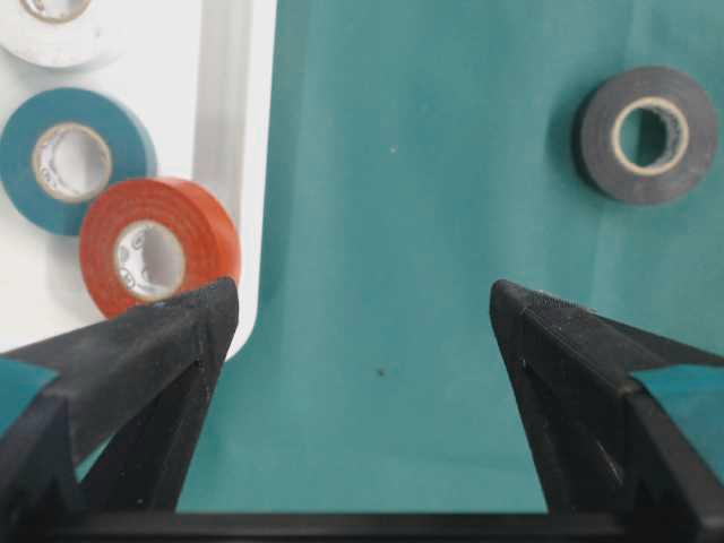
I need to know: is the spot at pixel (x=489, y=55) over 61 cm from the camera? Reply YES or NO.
NO
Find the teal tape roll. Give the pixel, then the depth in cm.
(x=74, y=162), 36 cm
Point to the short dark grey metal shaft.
I don't see any short dark grey metal shaft in this image.
